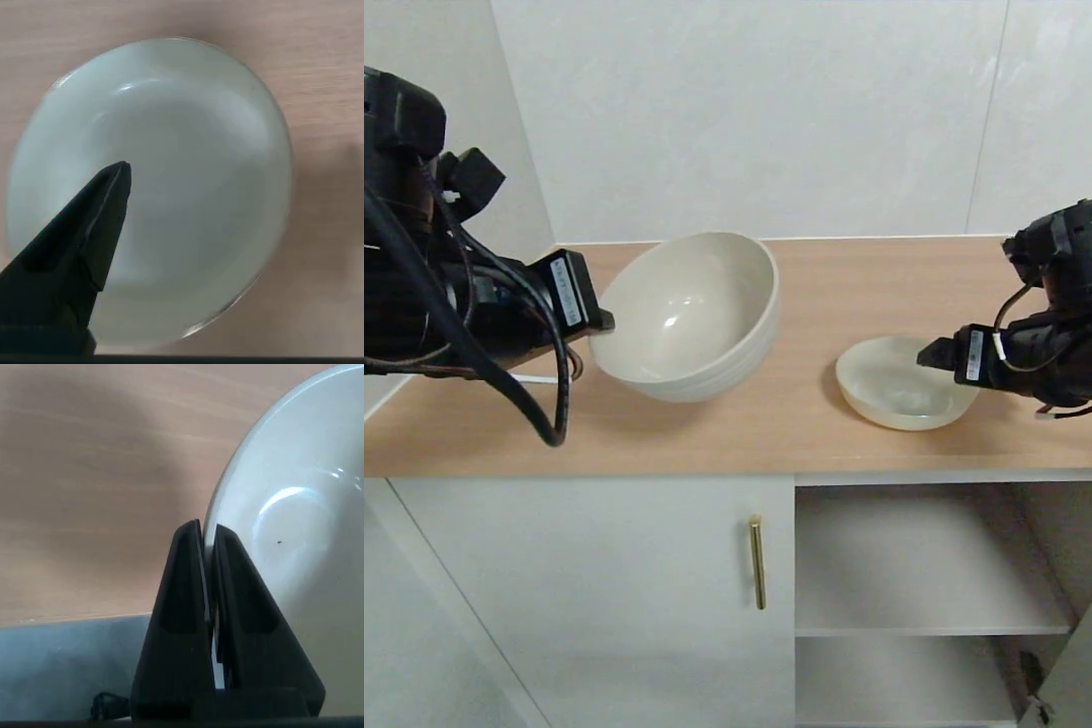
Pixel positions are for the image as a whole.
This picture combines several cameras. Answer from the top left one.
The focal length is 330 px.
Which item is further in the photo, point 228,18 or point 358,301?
point 228,18

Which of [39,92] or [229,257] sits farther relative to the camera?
[39,92]

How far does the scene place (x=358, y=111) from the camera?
0.16 m

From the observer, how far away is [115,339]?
0.521 feet

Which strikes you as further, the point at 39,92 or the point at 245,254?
the point at 39,92

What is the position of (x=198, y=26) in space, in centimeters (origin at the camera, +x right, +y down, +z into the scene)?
(1.1, -9.9, 21.1)

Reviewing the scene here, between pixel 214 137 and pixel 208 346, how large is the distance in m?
0.10

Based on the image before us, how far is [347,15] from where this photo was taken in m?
0.18

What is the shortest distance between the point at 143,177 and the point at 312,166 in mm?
90

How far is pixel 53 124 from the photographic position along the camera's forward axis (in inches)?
7.54

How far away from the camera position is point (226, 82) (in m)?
0.17

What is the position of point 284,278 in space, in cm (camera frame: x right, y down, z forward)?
(4.7, 4.4, 14.7)

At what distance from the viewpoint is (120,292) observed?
17.2cm

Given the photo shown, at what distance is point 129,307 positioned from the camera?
167mm

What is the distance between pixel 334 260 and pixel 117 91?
0.14 m

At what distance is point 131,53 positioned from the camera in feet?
0.62

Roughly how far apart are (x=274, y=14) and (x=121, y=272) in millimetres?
172

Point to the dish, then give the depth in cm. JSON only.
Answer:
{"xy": [152, 182], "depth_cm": 18.6}
